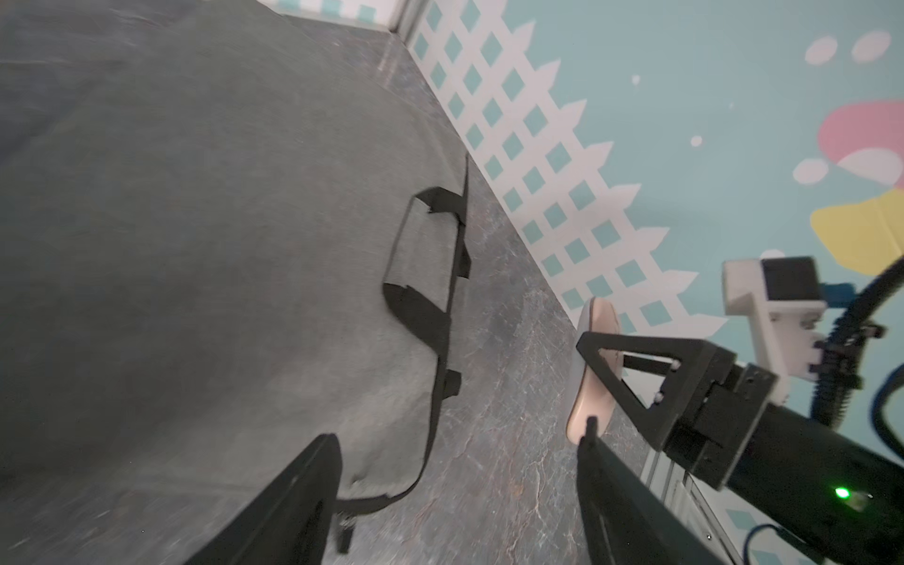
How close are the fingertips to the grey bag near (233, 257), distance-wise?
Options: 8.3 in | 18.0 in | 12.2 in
8.3 in
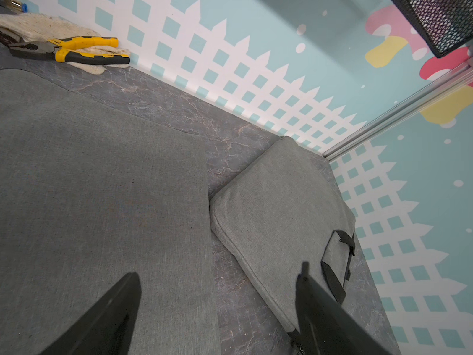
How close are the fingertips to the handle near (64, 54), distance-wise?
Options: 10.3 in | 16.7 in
16.7 in
